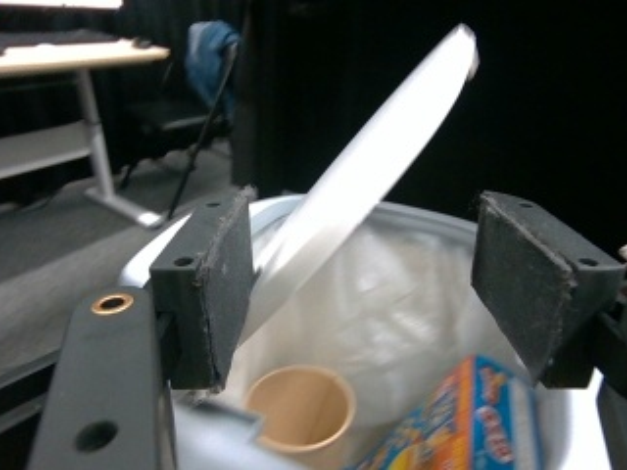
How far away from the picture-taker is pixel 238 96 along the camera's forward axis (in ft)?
5.587

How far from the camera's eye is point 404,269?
0.271 meters

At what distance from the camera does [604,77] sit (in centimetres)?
82.2

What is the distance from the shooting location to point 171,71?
2215 mm

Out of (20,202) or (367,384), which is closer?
(367,384)

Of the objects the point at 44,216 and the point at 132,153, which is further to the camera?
the point at 132,153

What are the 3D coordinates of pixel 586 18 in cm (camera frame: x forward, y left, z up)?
(82.2, -55.0, 43.6)

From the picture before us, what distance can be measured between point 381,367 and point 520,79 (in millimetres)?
910

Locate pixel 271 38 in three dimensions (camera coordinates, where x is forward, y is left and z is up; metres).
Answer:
(1.476, 0.144, 0.681)

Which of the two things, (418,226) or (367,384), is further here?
(367,384)

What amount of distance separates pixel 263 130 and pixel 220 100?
433 millimetres

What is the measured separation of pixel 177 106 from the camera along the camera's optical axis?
2096 mm

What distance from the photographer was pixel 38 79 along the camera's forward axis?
1.770 m

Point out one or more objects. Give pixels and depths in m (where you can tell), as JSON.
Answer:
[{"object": "lid", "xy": [361, 177]}, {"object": "coloured box", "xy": [467, 412], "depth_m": 0.214}, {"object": "paper cup", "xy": [302, 406], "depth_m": 0.310}]

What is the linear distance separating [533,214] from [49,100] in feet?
7.178

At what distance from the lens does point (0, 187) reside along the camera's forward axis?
1.905m

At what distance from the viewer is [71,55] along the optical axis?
56.66 inches

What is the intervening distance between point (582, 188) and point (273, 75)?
3.567 ft
